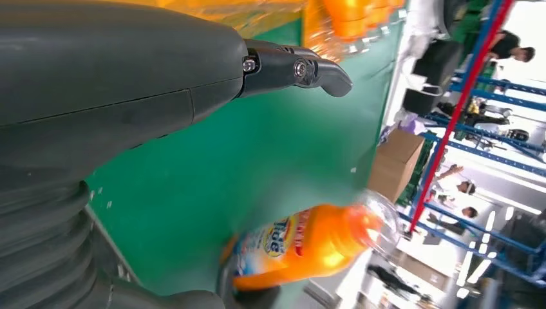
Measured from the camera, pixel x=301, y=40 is 40 centimetres away.
